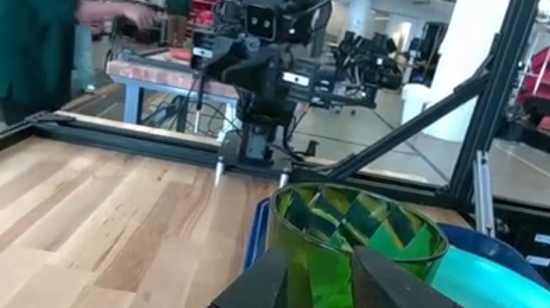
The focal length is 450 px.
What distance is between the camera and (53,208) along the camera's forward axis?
521mm

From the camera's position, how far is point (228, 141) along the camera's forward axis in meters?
0.83

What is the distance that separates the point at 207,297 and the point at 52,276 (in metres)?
0.14

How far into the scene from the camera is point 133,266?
437 mm

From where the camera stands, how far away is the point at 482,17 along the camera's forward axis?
4.35 meters

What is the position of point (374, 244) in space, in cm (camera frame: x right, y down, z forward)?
(5.6, 5.1, 25.0)

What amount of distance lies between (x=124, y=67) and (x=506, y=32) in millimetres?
1431

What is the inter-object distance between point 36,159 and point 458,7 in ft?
14.87

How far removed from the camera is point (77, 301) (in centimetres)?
37.1

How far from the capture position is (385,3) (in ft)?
14.84

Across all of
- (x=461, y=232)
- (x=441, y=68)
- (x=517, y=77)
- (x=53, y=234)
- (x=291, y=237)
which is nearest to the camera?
(x=291, y=237)

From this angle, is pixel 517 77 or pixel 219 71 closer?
pixel 219 71

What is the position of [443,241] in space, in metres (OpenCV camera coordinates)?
(0.080, 0.042, 0.211)

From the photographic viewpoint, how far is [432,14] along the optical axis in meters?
4.50

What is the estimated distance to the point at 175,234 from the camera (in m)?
0.52

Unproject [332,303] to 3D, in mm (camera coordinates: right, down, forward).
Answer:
(26, 66, 195)

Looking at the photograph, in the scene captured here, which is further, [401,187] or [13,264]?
[401,187]

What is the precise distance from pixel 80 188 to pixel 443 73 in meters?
4.46

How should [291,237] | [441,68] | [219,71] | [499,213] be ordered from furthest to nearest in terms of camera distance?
[441,68] > [499,213] > [219,71] > [291,237]

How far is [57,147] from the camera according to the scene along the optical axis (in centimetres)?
71.9

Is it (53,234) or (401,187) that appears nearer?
(53,234)

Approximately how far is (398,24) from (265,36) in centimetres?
428.6

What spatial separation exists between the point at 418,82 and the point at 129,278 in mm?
4570
